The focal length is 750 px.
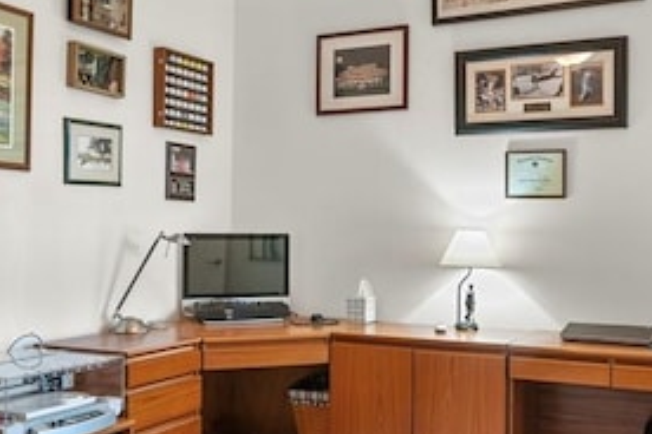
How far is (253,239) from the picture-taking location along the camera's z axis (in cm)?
409

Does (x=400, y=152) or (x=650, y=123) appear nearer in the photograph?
(x=650, y=123)

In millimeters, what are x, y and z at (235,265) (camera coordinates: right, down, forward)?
(-478, 262, 4058)

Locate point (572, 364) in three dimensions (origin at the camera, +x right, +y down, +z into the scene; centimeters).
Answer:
(102, 61, 303)

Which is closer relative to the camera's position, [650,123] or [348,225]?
[650,123]

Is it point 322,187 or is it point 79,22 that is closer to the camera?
point 79,22

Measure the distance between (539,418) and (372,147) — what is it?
167 centimetres

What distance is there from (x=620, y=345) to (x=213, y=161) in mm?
2472

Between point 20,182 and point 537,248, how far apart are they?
239cm

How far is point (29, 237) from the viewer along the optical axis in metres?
3.34

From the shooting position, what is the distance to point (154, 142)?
4.03 meters

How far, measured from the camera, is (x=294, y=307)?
14.3 feet

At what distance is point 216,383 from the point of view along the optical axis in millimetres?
4348

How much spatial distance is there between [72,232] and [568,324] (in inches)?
92.8

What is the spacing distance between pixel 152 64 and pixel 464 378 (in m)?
2.26

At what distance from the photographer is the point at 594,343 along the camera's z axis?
10.1 ft

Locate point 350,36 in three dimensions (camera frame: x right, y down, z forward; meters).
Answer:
(0.15, -1.00, 4.18)

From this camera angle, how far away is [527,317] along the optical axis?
3.68m

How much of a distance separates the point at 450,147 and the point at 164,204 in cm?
155

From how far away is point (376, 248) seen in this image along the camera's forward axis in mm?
4104

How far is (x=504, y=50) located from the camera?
12.3 feet
